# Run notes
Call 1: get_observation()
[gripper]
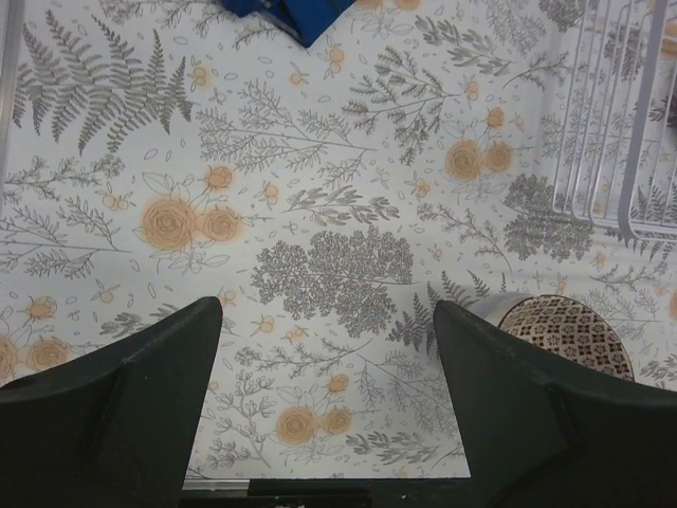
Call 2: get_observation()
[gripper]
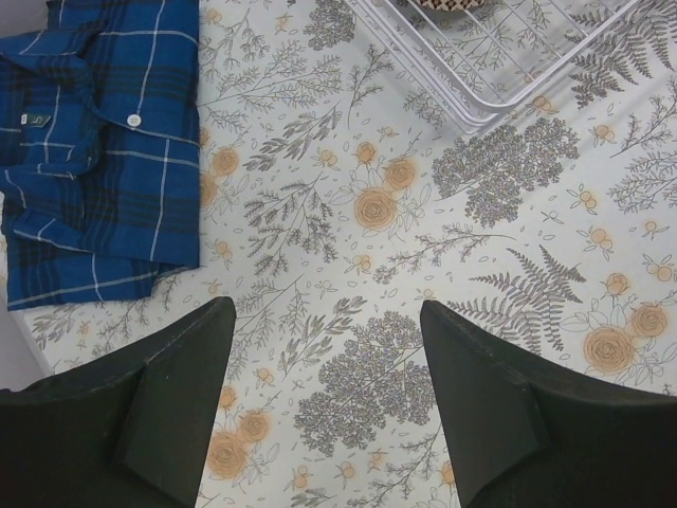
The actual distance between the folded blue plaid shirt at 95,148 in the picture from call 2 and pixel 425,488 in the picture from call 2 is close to 17 inches.
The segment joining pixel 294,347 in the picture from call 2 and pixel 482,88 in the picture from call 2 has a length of 12 inches.
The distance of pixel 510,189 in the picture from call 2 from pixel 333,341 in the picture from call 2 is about 8 inches.
